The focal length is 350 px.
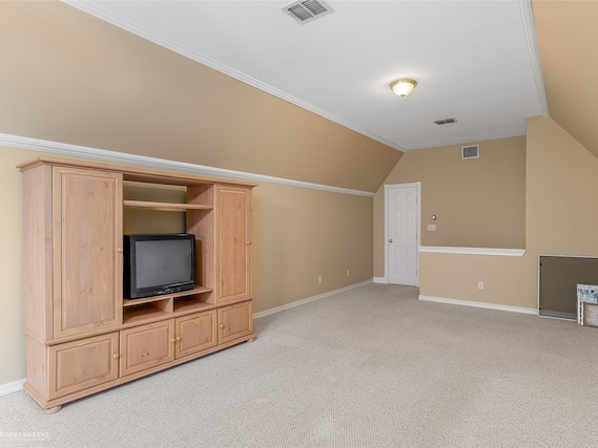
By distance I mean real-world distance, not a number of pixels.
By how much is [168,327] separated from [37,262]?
1167mm

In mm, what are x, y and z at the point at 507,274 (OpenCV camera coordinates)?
(3172, 767, 5207)

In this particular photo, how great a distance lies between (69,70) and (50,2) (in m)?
0.49

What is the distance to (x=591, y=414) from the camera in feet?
7.83

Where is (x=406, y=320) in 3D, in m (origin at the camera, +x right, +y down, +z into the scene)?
(1.49, 1.34, 4.79)

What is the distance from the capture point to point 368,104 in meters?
4.44

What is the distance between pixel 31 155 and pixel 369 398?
11.1 ft

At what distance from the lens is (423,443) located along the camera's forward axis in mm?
2126

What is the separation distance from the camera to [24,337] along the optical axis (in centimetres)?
296

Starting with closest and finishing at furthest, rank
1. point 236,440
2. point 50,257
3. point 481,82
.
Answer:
point 236,440 < point 50,257 < point 481,82

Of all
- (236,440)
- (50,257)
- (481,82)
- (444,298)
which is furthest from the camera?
(444,298)

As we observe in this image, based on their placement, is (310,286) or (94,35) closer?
(94,35)

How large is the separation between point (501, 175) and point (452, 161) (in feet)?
2.98

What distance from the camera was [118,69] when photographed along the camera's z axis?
9.37 ft

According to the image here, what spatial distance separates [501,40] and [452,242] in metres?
4.43

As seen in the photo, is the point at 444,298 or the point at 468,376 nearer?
the point at 468,376

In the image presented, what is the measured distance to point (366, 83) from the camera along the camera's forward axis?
376 cm

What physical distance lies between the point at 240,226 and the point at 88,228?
1492 mm

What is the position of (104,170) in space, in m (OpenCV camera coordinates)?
(-1.57, -0.43, 2.88)

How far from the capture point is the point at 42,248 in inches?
103

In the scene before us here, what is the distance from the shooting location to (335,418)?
2424 mm

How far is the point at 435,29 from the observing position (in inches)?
107

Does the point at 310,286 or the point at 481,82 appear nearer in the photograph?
the point at 481,82
